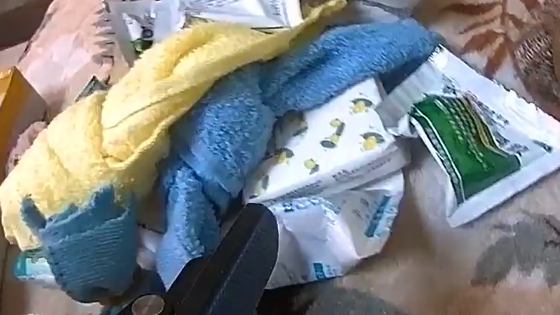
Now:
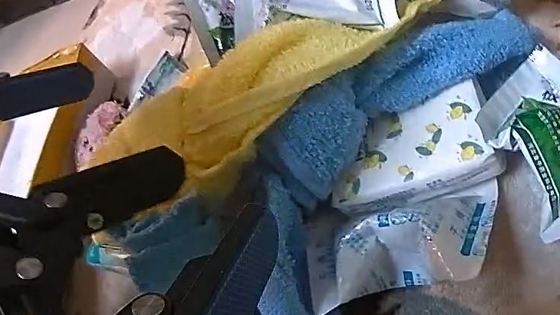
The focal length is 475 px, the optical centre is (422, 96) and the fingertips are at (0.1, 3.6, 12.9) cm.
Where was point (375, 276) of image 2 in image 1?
[286, 269]
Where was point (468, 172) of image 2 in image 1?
[371, 162]
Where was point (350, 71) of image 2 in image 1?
[255, 67]
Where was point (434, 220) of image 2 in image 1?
[338, 204]
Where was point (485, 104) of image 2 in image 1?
[386, 98]
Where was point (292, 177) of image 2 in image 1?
[203, 170]
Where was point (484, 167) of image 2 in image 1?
[387, 156]
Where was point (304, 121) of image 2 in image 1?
[213, 114]
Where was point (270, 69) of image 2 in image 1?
[181, 65]
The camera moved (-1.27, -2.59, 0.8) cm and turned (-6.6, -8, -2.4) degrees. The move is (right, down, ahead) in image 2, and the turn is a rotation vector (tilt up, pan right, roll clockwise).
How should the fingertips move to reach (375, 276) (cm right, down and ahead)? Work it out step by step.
In image 1: (286, 269)
Lens distortion: large, but it has little effect on this depth
Corrected for the turn = (286, 269) rotated by (6.6, 8, 2.4) degrees = (353, 201)
Disparity in y = 201 - 276 = -75 px
Pixels from centre = 201 - 96 = 105 px
Depth = (focal length · move down - pixels from centre · move ahead) / disparity = (475 · (-2.59) - 105 · 0.8) / (-75) = (-1230.25 - 84) / (-75) = -1314.25 / (-75) = 17.5 cm
Right of the camera ≈ -1.8 cm
Down from the camera ≈ 7.0 cm
Offset = (right, down, depth) - fingertips = (-1.8, 7.0, 17.5) - (0.1, 3.6, 12.9) = (-1.9, 3.4, 4.6) cm
Is that point where the fingertips would close? no
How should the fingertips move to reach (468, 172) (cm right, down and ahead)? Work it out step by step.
In image 1: (371, 162)
Lens distortion: small
Corrected for the turn = (371, 162) rotated by (6.6, 8, 2.4) degrees = (436, 106)
Disparity in y = 106 - 172 = -66 px
Pixels from centre = 106 - 96 = 10 px
Depth = (focal length · move down - pixels from centre · move ahead) / disparity = (475 · (-2.59) - 10 · 0.8) / (-66) = (-1230.25 - 8) / (-66) = -1238.25 / (-66) = 18.8 cm
Right of the camera = (x - centre x) · depth / focal length = (468 - 422) · 18.8 / 475 = 1.8 cm
Down from the camera = (y - centre y) · depth / focal length = (172 - 96) · 18.8 / 475 = 3.0 cm
Offset = (right, down, depth) - fingertips = (1.8, 3.0, 18.8) - (0.1, 3.6, 12.9) = (1.7, -0.6, 5.9) cm
Is that point where the fingertips would close? no
